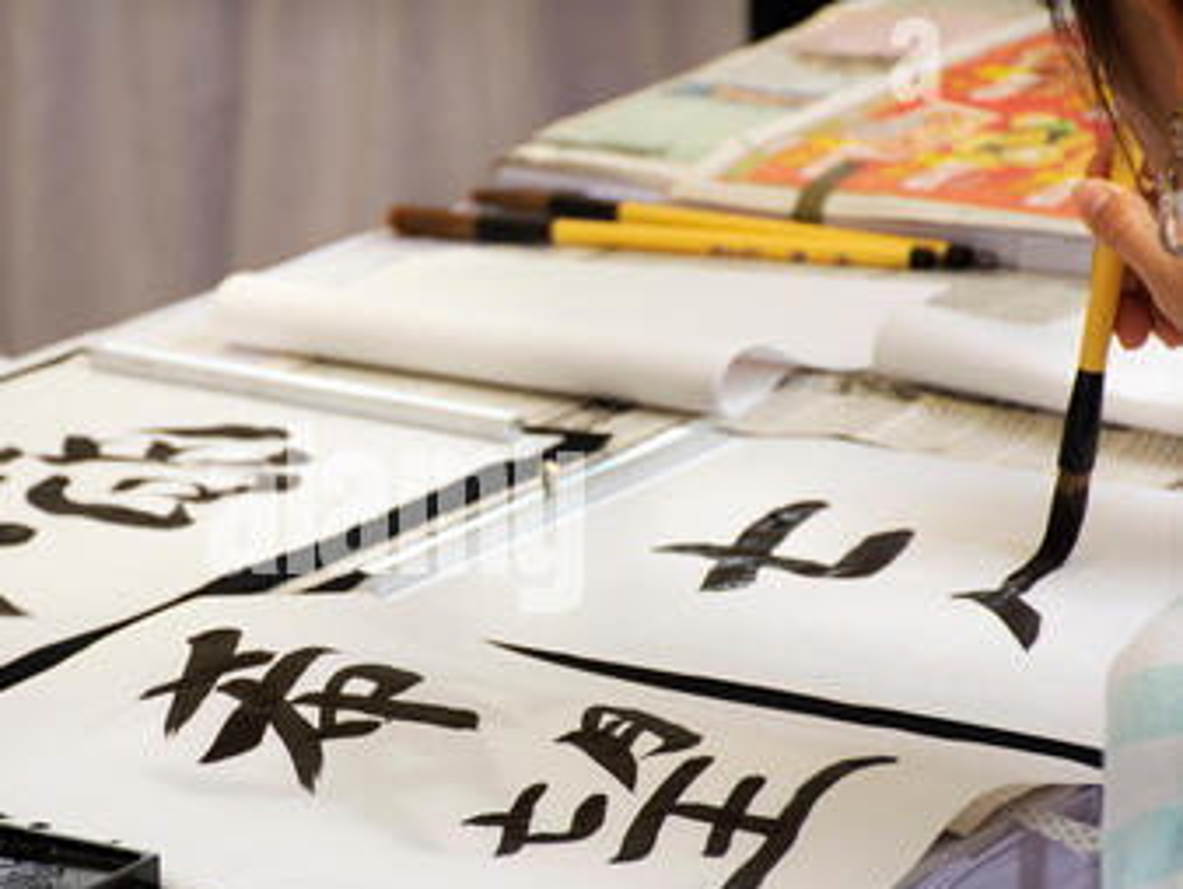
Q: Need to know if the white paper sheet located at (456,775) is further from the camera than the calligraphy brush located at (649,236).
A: no
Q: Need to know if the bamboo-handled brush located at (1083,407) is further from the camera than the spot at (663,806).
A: yes
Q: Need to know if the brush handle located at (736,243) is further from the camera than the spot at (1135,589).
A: yes
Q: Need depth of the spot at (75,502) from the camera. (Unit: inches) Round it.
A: 51 in
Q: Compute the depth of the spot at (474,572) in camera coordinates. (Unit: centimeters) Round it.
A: 122 cm
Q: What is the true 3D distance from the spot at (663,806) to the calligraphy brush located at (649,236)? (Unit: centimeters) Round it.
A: 59 cm
